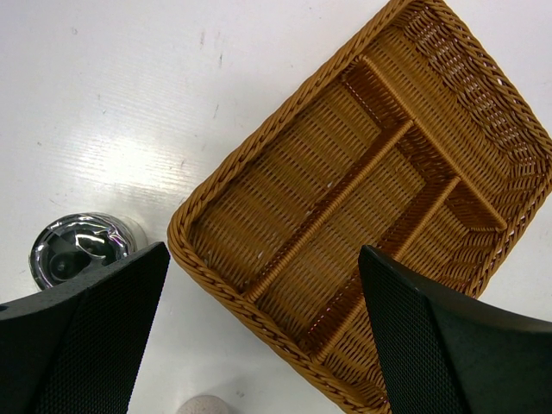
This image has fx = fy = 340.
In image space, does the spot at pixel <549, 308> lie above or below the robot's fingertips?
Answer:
Below.
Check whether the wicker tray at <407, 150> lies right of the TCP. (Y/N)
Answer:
Y.
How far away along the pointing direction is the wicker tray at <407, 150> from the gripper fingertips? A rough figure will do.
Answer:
22 cm.
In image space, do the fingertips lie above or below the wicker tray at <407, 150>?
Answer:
Below.
